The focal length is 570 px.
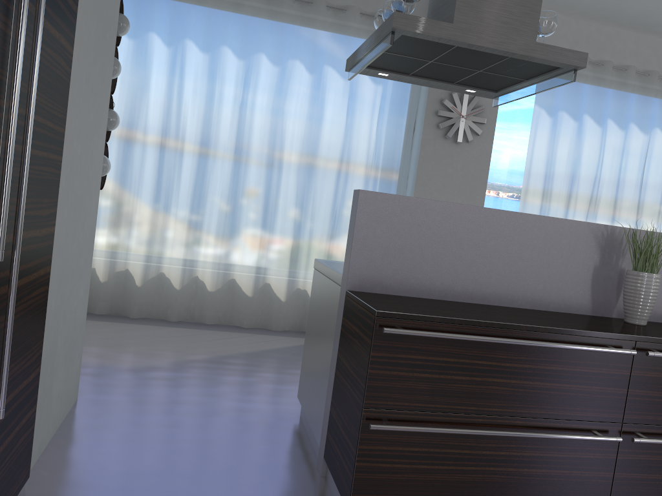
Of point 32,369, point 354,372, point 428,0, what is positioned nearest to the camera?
point 32,369

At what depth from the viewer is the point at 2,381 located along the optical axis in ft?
4.91

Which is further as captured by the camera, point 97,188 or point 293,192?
point 293,192

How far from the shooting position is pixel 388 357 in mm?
2093

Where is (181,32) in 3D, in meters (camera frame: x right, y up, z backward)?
(-1.33, 1.91, -5.08)

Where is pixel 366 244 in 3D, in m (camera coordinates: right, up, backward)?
(0.16, 0.02, -2.53)

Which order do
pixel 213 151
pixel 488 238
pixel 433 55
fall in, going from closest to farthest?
pixel 488 238 → pixel 433 55 → pixel 213 151

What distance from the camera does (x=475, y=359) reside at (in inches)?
85.2

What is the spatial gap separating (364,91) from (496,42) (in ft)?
9.60

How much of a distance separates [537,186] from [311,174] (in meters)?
2.35

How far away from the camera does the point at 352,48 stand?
211 inches

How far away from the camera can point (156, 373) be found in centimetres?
373

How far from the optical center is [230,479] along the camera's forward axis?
2.44 meters

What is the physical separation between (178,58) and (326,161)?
5.27 ft

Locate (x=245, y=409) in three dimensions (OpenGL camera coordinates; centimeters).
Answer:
(-49, -93, -330)

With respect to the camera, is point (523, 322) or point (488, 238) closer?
point (523, 322)

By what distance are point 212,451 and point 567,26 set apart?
546 cm

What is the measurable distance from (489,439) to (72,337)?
1980 mm

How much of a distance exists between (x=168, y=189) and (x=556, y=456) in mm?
3973

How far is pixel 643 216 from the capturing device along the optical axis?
6.24m

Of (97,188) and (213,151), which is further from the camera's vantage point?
(213,151)

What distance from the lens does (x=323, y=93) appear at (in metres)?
5.40

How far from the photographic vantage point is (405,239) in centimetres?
256
